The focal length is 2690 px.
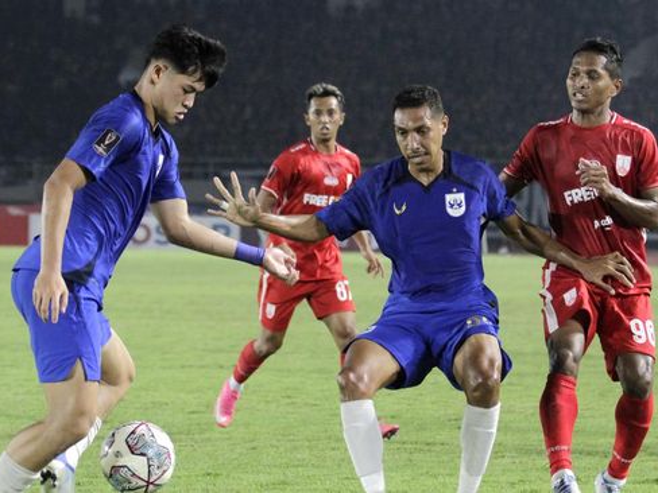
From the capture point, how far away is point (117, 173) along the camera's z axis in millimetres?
10707

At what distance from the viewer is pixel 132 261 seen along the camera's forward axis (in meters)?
59.9

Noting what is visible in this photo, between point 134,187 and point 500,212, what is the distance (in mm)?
2524

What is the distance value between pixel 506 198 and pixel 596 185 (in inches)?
32.4

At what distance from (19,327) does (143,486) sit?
18.9m

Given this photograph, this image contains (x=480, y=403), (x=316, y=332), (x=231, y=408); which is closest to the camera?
(x=480, y=403)

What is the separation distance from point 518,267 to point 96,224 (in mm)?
49577

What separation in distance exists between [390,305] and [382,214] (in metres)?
0.43

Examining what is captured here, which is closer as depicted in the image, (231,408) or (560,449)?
(560,449)

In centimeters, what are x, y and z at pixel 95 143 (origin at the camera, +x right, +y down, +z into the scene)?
(-89, -39, 1022)

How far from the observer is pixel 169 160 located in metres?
11.5

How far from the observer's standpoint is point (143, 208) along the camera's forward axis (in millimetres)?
11269

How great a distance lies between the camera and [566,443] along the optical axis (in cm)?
1235

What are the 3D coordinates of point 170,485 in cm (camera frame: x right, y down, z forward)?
(-79, 119, 1336)

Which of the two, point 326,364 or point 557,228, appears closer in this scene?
point 557,228

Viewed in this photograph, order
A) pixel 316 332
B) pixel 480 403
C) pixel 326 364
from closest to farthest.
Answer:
pixel 480 403 → pixel 326 364 → pixel 316 332

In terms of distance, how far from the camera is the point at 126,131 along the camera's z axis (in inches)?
410

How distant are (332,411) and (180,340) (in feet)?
33.7

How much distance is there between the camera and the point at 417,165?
12.6m

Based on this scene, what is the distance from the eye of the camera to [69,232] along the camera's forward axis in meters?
10.6

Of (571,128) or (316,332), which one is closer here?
(571,128)

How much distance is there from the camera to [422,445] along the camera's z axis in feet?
53.5

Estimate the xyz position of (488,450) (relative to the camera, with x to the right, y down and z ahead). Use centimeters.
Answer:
(71, 91, 1194)
